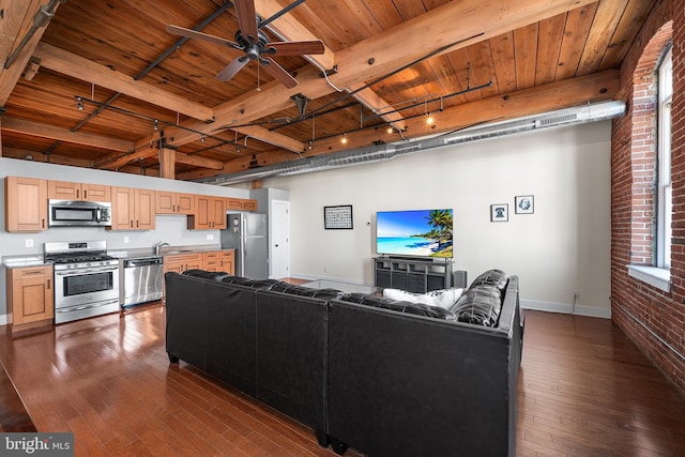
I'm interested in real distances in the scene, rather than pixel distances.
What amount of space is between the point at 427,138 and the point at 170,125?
4341 mm

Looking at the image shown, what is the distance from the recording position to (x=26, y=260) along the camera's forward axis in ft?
13.6

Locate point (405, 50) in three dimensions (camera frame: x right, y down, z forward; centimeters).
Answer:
(58, -166, 268)

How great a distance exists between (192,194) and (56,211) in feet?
7.06

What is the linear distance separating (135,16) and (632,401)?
522 cm

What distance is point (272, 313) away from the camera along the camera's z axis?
2023 mm

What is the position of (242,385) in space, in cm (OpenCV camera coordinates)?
(-78, 123, 225)

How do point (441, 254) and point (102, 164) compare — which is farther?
point (102, 164)

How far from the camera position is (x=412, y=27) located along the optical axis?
264cm

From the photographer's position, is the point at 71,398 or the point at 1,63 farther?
the point at 1,63

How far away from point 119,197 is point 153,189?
0.59 m

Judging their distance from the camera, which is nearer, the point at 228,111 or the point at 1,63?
the point at 1,63

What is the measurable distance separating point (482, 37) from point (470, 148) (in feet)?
9.31

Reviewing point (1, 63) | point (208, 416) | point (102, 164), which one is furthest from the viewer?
point (102, 164)

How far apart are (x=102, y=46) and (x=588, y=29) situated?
16.1 feet

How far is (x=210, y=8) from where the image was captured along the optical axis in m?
2.48

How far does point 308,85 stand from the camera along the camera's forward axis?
3.29 meters

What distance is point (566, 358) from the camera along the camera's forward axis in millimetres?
2980

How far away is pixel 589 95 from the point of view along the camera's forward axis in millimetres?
3795

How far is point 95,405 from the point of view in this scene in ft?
7.22

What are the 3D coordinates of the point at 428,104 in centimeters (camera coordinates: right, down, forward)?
(137, -197, 457)

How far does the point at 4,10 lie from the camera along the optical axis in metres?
2.12

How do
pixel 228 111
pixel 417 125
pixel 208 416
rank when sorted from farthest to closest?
pixel 417 125 → pixel 228 111 → pixel 208 416
